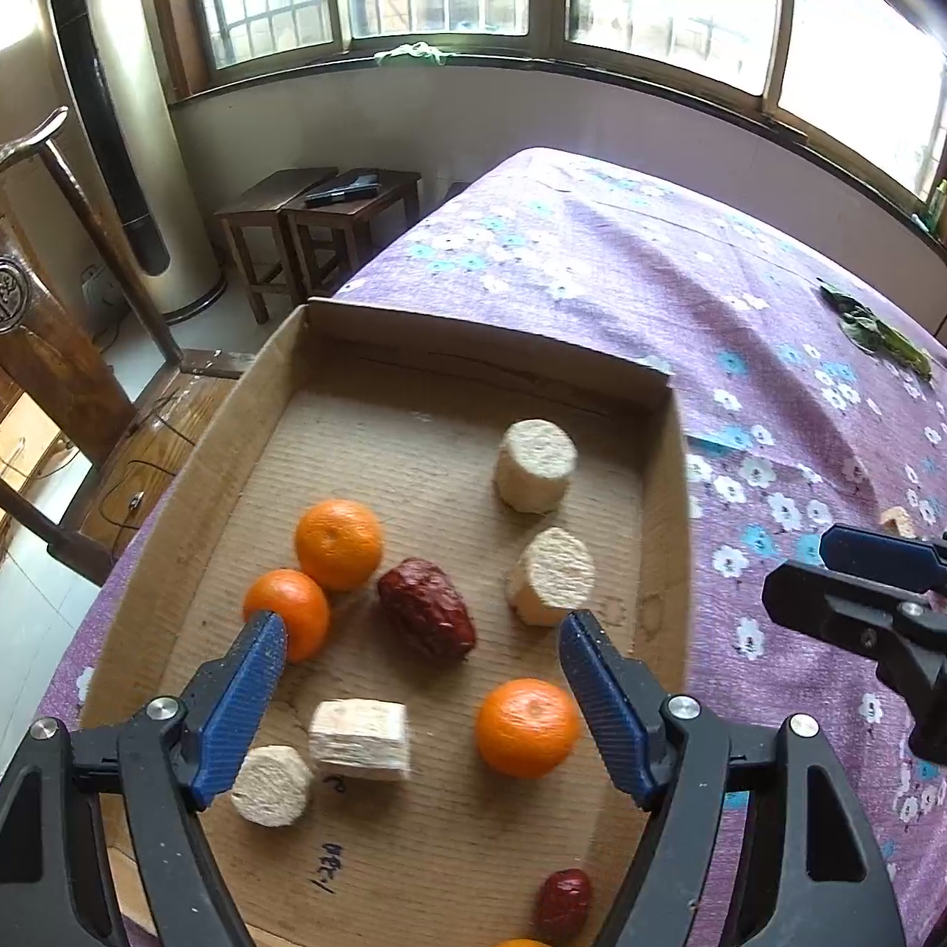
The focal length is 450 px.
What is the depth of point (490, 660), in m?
0.171
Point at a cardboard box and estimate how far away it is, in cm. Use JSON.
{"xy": [386, 409], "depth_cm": 23.3}
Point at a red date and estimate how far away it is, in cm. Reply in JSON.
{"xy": [426, 608], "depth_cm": 15.6}
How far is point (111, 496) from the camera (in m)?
0.541
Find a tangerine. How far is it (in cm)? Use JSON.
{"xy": [292, 594], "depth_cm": 15.2}
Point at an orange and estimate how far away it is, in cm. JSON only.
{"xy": [528, 724], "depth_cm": 13.2}
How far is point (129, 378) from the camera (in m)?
1.406
